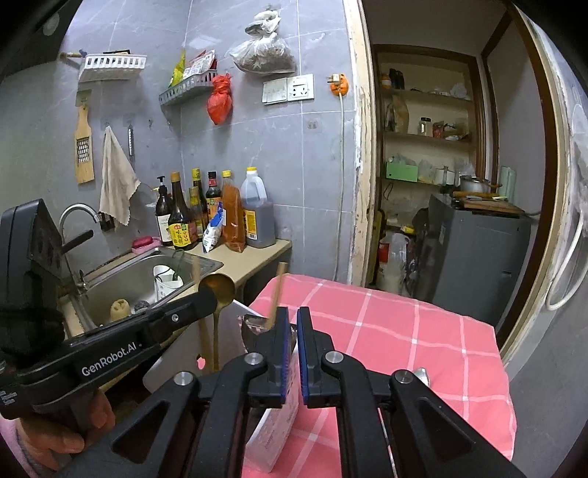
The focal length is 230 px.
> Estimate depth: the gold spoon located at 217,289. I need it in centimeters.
15.9 cm
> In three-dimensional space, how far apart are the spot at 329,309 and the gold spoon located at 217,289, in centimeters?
27.4 cm
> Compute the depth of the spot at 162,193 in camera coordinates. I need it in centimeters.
69.6 cm
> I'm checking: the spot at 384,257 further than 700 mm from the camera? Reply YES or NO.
YES
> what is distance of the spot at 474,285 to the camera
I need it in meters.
0.809 m
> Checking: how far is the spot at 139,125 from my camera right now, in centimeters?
60.9 cm
